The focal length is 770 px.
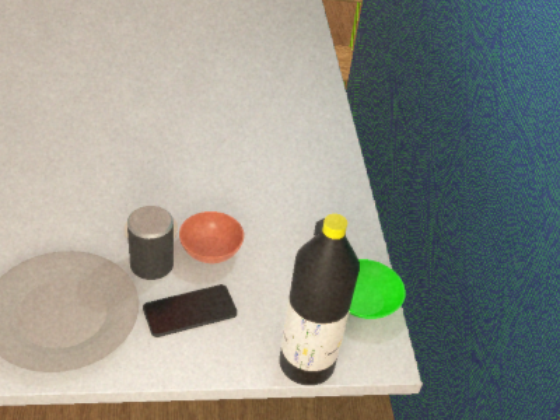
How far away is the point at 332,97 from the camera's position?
5.607 ft

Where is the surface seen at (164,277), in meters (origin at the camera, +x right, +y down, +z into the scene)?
(-0.195, 0.115, 1.295)

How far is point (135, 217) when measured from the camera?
1.237 m

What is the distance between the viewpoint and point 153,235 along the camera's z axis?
121.4 centimetres

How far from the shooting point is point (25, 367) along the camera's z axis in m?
1.128

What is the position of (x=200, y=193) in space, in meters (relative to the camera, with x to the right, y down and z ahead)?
(-0.149, -0.030, 1.450)

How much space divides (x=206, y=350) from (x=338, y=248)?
326 mm

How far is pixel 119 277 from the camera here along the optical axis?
1.269 metres

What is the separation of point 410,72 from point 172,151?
80.0cm

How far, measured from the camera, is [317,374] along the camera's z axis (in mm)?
1151

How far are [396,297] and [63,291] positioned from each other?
0.549 metres

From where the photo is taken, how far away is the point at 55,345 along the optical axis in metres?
1.174

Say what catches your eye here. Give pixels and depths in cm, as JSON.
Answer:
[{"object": "bowl", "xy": [212, 237], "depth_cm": 136.7}, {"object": "bottle", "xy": [318, 304], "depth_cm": 103.4}, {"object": "can", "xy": [150, 242], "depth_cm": 122.0}]

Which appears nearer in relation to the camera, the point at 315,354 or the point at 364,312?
the point at 315,354

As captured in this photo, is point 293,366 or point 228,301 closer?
point 293,366

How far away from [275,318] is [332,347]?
166 mm

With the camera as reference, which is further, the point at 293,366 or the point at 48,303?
the point at 48,303

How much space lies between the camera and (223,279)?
1305mm
